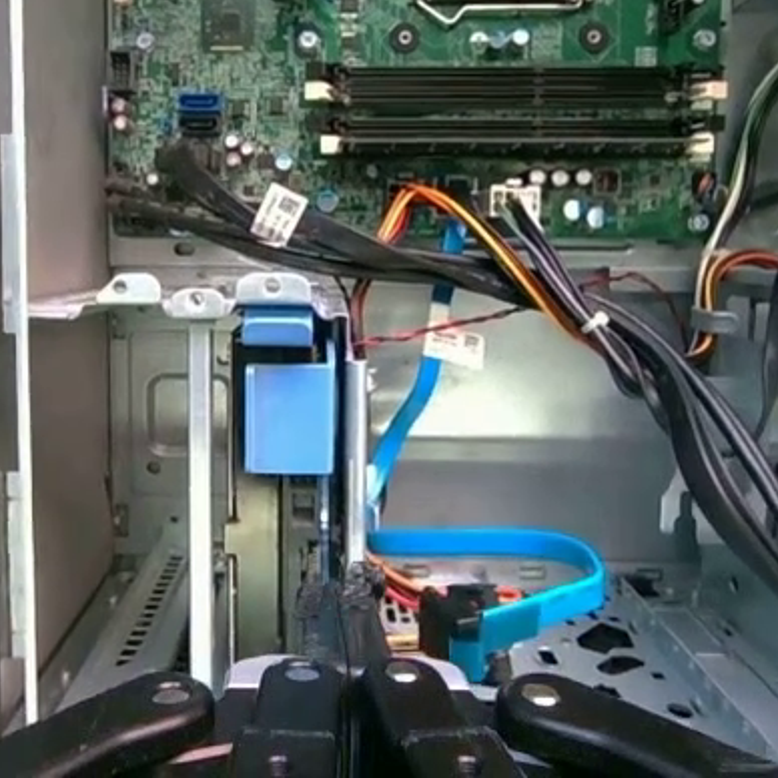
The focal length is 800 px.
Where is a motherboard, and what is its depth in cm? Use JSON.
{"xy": [464, 5], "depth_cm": 31.4}
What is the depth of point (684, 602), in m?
0.328
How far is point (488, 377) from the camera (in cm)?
34.2
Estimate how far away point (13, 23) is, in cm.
17.4
